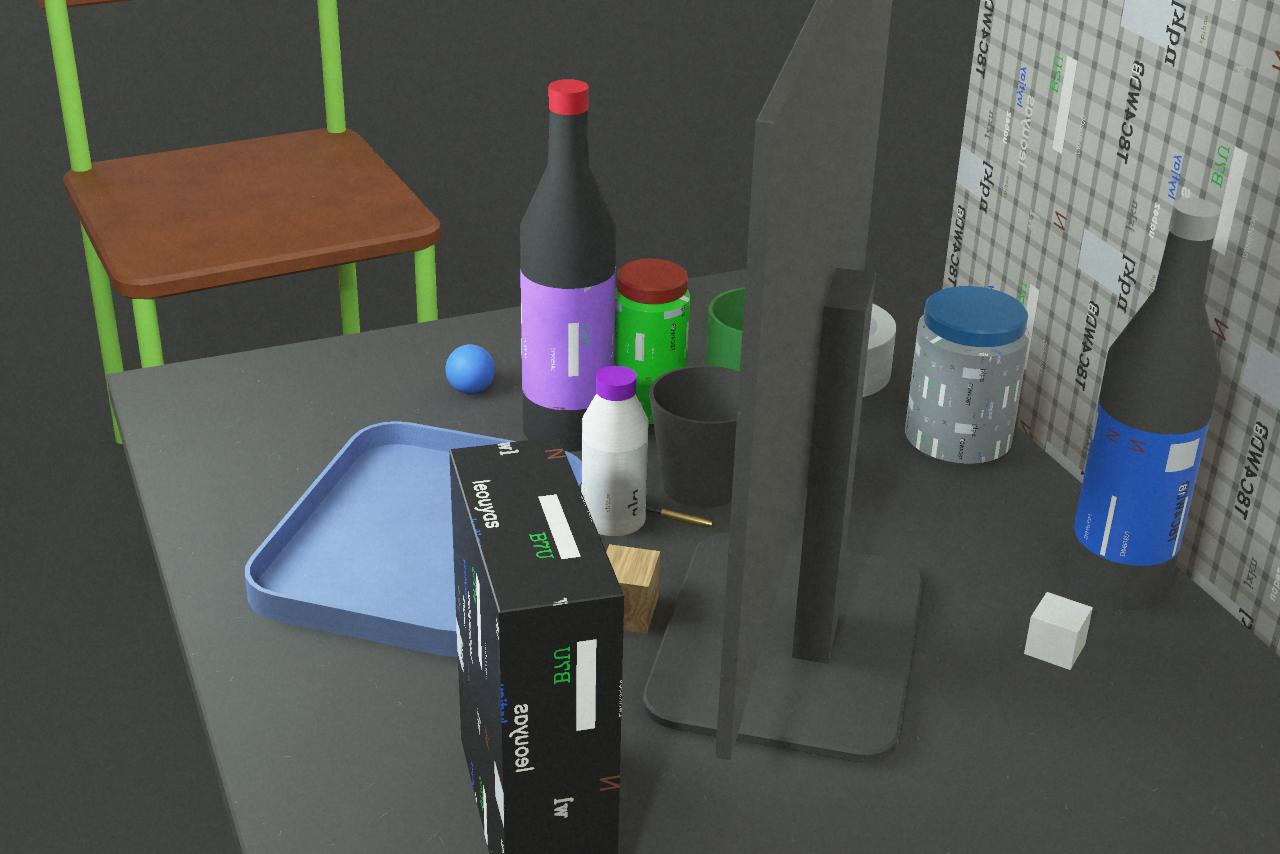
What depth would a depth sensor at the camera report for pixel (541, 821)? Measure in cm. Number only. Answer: 92
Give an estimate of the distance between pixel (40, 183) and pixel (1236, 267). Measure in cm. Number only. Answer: 277
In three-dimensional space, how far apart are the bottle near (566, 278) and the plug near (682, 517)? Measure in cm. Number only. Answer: 21
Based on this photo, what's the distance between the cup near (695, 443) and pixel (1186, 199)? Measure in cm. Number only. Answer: 40
